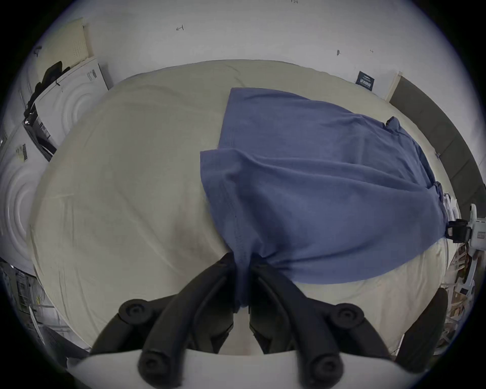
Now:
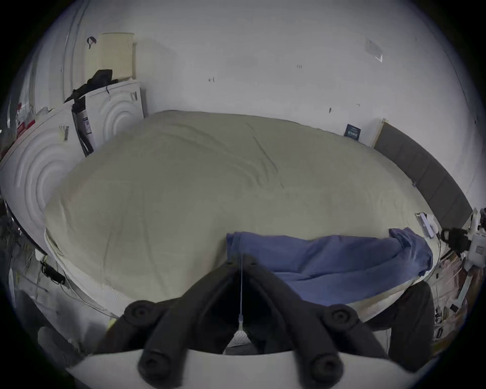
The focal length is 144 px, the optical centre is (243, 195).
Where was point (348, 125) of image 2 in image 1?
[361, 73]
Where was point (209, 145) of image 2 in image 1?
[163, 102]
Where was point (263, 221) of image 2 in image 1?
hidden
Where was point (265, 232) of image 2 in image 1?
hidden
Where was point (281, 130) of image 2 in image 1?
[278, 70]
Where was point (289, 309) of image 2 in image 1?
on the gripper
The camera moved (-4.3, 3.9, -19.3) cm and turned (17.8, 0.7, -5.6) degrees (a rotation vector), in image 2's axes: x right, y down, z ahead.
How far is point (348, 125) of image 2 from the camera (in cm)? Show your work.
Same point in image 1: (361, 73)
Lens distortion: too large to triangulate
Depth by eye ≈ 96.8 cm
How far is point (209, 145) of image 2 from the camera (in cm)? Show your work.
Same point in image 1: (163, 102)
Lens distortion: too large to triangulate
Depth by eye ≈ 48.6 cm
